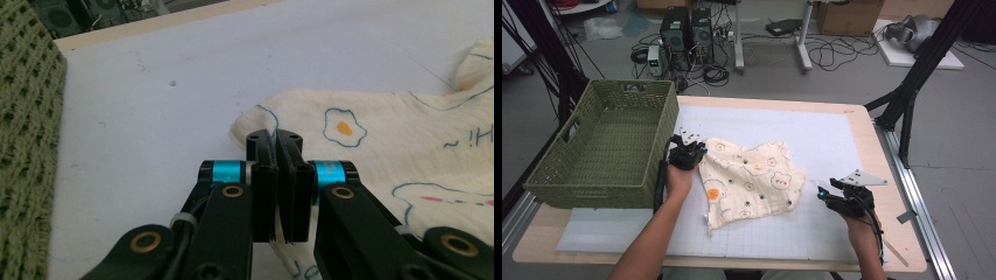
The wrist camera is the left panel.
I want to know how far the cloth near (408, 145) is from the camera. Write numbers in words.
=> One hundred thirty millimetres
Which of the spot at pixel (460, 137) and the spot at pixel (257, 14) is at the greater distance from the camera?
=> The spot at pixel (257, 14)
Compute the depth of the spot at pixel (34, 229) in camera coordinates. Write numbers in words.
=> One hundred seventeen millimetres
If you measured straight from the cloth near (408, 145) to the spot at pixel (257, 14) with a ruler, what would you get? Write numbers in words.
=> Two hundred four millimetres
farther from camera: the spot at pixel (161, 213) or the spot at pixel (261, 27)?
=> The spot at pixel (261, 27)
